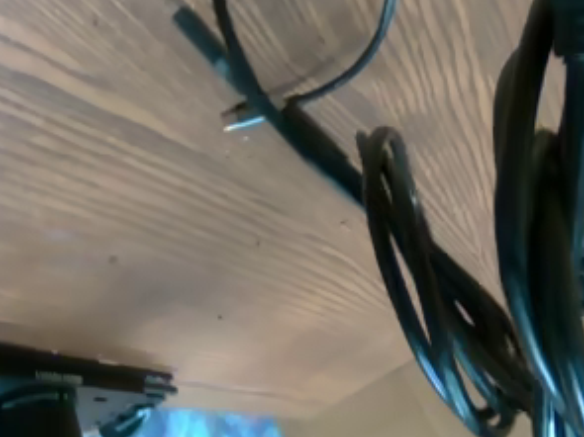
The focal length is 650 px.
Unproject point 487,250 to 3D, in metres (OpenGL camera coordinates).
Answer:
(0.208, -0.034, -0.667)

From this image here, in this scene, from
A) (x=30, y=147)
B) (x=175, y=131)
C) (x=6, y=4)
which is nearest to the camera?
(x=6, y=4)

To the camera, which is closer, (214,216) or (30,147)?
(30,147)

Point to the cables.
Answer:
(551, 301)

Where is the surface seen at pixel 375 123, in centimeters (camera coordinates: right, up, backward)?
(5.3, 5.9, -40.9)

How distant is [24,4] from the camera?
10.31 inches

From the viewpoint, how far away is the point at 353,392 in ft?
3.03

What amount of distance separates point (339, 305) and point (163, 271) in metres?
0.23

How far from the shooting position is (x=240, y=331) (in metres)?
0.59

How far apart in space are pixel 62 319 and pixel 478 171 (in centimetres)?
33.3

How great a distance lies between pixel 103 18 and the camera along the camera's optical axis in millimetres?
279

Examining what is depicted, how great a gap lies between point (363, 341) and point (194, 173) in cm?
43.0

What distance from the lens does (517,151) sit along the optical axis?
10.1 centimetres

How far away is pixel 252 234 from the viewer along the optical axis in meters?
0.46

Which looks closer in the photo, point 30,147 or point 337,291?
point 30,147

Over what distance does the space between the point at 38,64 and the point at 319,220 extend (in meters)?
0.24

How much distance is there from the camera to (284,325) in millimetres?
618

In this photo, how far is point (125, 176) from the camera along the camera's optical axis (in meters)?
0.36
